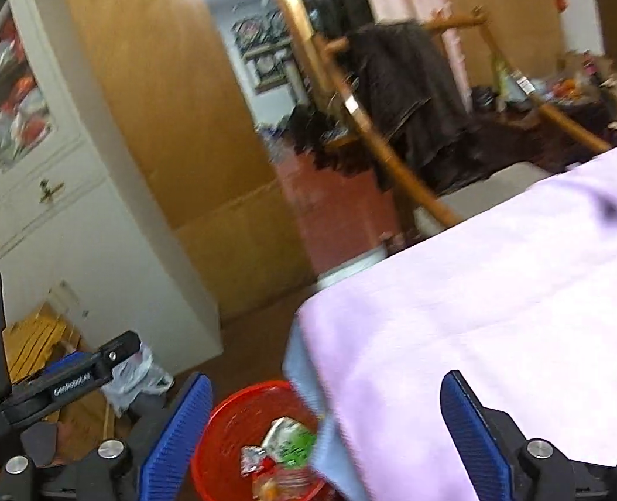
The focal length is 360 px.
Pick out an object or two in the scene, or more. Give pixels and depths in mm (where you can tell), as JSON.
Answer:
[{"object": "pink-covered table", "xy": [590, 329], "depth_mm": 200}, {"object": "red mesh basket", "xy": [224, 446]}, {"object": "lined waste bin", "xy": [136, 381], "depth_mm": 1090}]

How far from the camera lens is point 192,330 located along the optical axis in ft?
4.214

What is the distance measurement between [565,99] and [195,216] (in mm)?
2019

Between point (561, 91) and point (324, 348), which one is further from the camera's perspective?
point (561, 91)

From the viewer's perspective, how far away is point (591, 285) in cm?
22.6

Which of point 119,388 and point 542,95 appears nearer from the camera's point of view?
point 119,388

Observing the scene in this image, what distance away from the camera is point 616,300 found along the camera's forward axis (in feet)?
0.677

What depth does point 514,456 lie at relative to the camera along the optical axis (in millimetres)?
63

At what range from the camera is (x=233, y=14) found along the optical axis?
370.1 centimetres

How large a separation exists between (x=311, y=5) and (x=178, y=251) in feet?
10.291

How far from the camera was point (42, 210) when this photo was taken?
3.087 feet

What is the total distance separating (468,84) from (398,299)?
6.019ft

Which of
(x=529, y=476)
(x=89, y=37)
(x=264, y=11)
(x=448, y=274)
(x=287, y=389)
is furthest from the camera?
(x=264, y=11)

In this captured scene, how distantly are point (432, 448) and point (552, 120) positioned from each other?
3.192 ft

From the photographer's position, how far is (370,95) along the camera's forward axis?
31.05 inches

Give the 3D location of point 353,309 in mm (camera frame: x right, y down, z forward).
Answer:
(36, 48, 286)

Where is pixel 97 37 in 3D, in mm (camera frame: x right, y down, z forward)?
(-838, -861, 1063)

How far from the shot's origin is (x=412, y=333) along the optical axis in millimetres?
249
